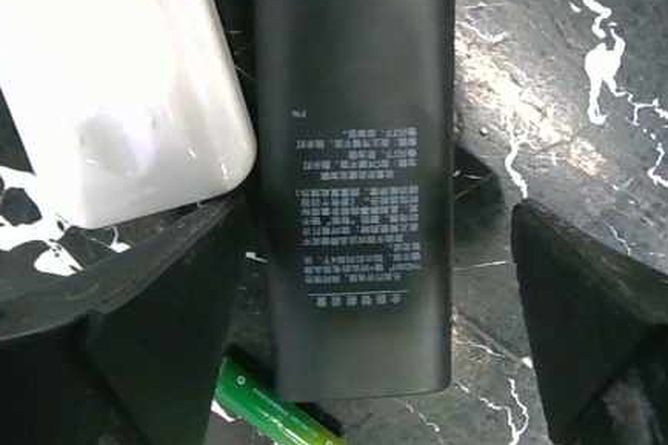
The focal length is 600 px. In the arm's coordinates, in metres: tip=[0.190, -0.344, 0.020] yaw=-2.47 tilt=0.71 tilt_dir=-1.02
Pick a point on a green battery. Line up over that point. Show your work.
Green battery: at (243, 394)
Spot straight below the gripper: (376, 212)
Error right in the picture ≈ -0.034 m
Error up in the picture ≈ -0.049 m
Picture right, in the arm's axes = (cos(yaw), sin(yaw)) = (cos(-2.47), sin(-2.47)) = (-0.783, -0.622)
Picture up, in the arm's axes = (-sin(yaw), cos(yaw)) = (0.622, -0.783)
Move = error right × picture right + error up × picture up = -0.034 × (-0.783, -0.622) + (-0.049) × (0.622, -0.783) = (-0.004, 0.060) m
Target = tip + move = (0.190, -0.344) + (-0.004, 0.060) = (0.186, -0.284) m
Length of the move = √((-0.004)² + 0.060²) = 0.060 m
Lined up already (within 0.02 m)? 0.060 ≥ 0.02, so no
